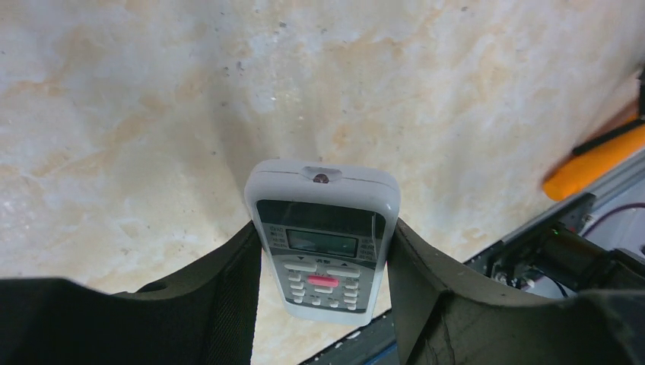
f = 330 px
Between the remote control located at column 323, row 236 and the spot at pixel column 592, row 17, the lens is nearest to the remote control located at column 323, row 236.
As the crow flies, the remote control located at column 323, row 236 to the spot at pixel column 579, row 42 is 300 mm.
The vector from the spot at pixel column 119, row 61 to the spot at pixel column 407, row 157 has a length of 182 mm.
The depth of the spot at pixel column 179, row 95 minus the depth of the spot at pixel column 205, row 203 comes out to -31 mm.
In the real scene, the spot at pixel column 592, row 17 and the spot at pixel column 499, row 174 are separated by 148 mm, point to point.
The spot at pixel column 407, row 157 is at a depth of 240 mm.
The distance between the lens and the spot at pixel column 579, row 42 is 279 mm.
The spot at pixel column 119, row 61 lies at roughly 131 mm from the camera.
